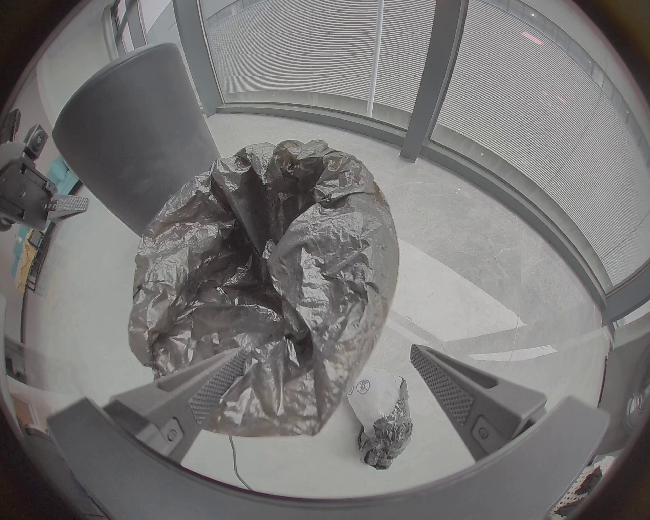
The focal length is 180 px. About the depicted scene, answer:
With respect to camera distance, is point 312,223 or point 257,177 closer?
point 312,223

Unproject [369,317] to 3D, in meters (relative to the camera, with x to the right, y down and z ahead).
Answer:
(0.023, 0.029, 0.087)

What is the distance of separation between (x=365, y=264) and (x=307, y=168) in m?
0.09

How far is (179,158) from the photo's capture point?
249mm

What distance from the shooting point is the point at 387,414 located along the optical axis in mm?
183

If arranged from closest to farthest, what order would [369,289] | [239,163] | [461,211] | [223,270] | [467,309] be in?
[369,289] < [239,163] < [223,270] < [467,309] < [461,211]

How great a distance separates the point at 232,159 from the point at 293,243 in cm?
13.1

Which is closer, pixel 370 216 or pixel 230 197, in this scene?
pixel 370 216

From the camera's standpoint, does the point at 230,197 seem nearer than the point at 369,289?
No

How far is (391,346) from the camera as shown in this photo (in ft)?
0.97

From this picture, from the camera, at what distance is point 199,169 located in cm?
30.6

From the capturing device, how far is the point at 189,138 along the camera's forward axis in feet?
0.82

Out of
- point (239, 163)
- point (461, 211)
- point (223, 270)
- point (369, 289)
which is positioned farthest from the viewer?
point (461, 211)

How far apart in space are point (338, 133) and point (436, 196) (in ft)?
1.63

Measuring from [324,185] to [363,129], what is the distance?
746 mm

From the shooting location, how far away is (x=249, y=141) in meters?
0.66

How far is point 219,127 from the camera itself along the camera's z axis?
0.80 meters

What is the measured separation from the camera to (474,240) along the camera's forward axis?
1.289 ft

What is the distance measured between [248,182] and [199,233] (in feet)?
0.23

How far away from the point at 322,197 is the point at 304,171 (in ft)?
0.10

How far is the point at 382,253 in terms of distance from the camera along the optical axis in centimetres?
10.0

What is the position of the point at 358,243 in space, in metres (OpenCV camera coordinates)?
(0.019, -0.009, 0.096)

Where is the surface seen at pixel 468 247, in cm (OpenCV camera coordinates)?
(38.2, -3.6, 38.3)
